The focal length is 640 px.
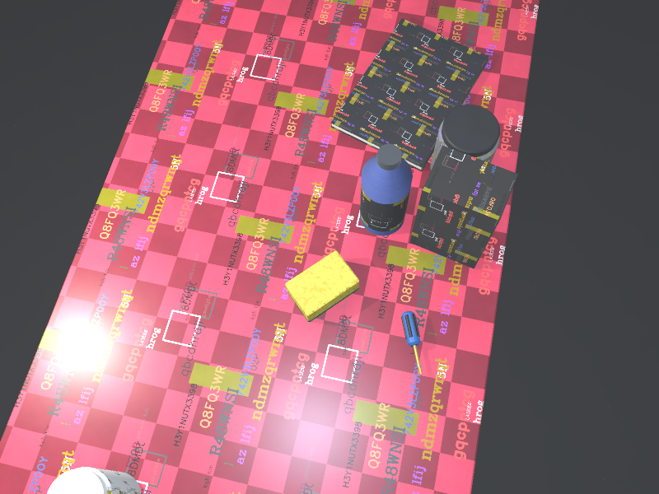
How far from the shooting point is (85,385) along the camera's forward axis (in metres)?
0.861

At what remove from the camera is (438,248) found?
2.947 feet

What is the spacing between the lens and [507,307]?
184.4 cm

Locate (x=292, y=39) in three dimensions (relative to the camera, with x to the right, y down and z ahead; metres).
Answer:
(-0.062, -0.345, 1.068)

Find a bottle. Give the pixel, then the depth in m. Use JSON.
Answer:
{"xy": [385, 191], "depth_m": 0.811}

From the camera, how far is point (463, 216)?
30.83 inches

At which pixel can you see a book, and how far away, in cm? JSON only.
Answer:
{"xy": [409, 91], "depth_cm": 100.9}

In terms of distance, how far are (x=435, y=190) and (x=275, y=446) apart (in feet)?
1.259

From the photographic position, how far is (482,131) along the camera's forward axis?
0.857 metres

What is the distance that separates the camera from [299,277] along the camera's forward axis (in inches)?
34.36

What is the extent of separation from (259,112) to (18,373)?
1.242 m

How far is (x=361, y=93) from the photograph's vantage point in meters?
1.010

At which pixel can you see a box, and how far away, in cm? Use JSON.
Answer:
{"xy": [460, 206], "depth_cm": 76.4}

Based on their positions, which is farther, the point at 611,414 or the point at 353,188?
the point at 611,414

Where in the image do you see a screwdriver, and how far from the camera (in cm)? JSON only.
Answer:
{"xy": [412, 333], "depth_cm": 85.7}

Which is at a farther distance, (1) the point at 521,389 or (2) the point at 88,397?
(1) the point at 521,389

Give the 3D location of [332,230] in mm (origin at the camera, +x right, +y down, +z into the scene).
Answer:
(4, -23, 936)

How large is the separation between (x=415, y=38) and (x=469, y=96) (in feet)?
0.443

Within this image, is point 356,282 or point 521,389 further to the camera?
point 521,389

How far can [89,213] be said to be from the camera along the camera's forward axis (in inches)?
78.40

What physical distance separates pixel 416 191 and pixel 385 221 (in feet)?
0.332
